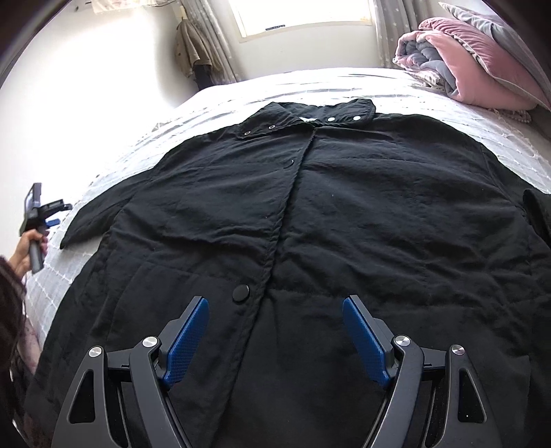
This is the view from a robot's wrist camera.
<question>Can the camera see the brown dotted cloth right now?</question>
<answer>nope</answer>
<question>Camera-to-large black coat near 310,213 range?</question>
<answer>Roughly 18 centimeters.</answer>
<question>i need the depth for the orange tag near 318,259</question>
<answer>The camera can't see the orange tag from here.</answer>
